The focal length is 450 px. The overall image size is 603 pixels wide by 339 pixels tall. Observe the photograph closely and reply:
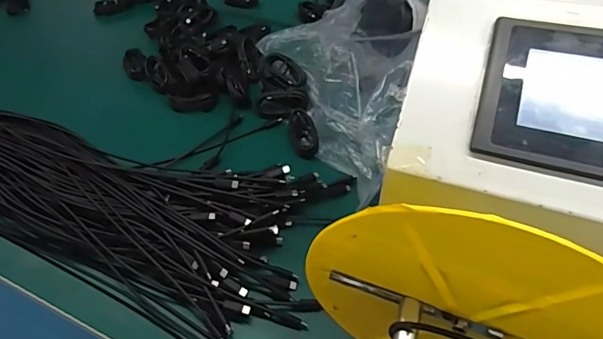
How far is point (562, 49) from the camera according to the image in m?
0.295

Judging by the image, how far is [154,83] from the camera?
69.7 cm

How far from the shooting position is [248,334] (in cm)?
45.7

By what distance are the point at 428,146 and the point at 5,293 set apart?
1485 mm

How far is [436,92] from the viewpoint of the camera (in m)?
0.307

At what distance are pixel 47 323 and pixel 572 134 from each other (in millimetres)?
1562

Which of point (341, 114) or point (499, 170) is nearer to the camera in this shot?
point (499, 170)

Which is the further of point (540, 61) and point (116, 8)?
point (116, 8)

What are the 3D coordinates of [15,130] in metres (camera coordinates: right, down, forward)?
(-0.395, -0.052, 0.573)

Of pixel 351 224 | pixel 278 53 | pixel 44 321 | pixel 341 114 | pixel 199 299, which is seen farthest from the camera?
pixel 44 321

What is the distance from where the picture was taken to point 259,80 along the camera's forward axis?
2.284 ft

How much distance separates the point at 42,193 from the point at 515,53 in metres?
0.492

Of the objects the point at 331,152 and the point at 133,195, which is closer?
the point at 133,195

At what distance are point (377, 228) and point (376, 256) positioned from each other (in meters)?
0.029

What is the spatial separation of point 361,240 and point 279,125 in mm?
378

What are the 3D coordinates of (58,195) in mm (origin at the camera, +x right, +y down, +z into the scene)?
(-280, 31, 490)

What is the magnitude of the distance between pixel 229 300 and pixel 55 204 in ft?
0.734

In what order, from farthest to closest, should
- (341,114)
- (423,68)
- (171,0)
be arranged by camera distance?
1. (171,0)
2. (341,114)
3. (423,68)

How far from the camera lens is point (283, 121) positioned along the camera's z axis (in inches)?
25.12

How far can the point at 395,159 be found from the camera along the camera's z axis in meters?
0.297

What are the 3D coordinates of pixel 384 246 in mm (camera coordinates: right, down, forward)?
(47, 44, 277)

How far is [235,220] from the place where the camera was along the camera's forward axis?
493 mm

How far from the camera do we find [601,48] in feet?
0.959
